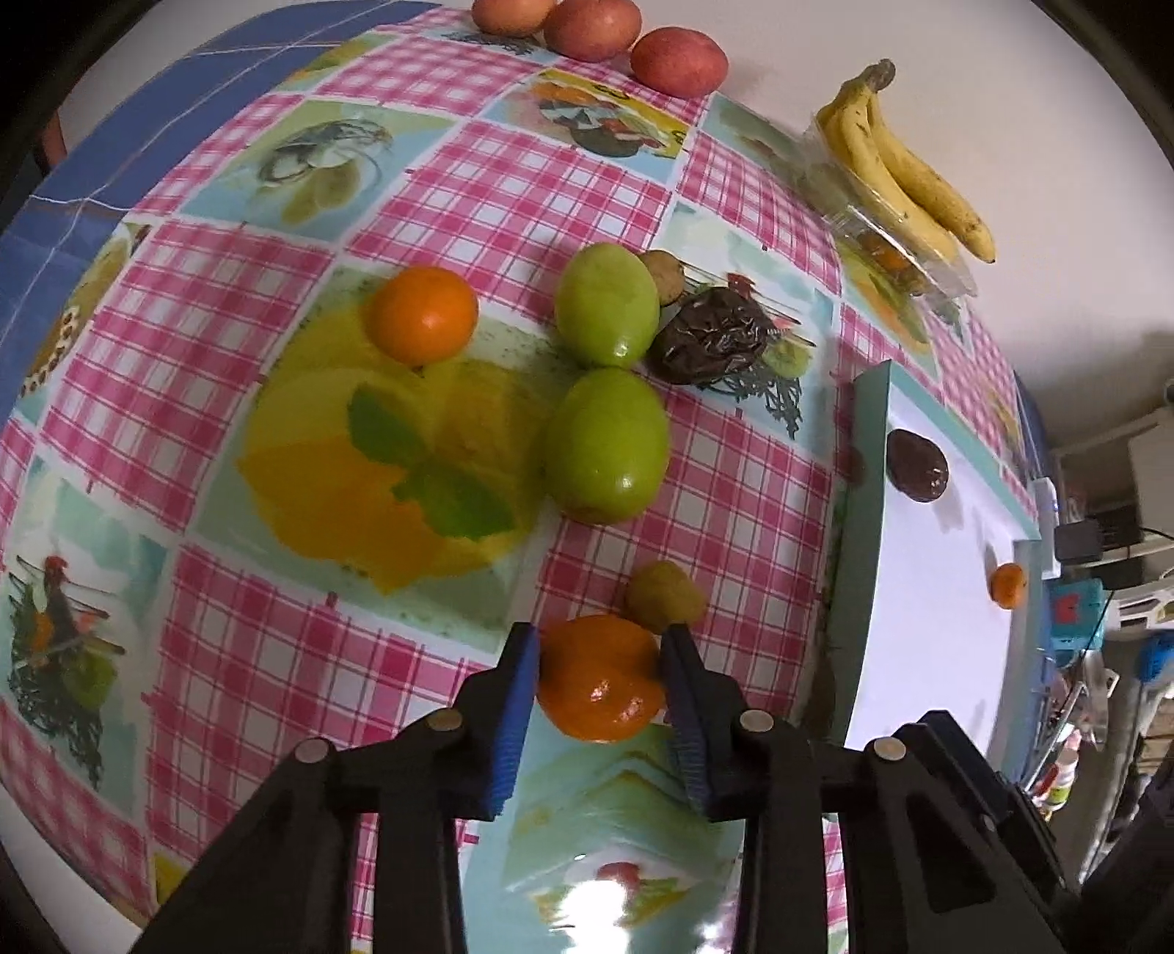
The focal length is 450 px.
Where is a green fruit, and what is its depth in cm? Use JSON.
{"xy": [609, 428], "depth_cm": 12.1}
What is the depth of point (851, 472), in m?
0.19
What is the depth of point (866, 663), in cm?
17.9
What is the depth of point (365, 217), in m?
0.14
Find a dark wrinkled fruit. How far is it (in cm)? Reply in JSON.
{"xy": [719, 332], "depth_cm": 15.5}
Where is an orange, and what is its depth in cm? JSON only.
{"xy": [601, 690], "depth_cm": 10.9}
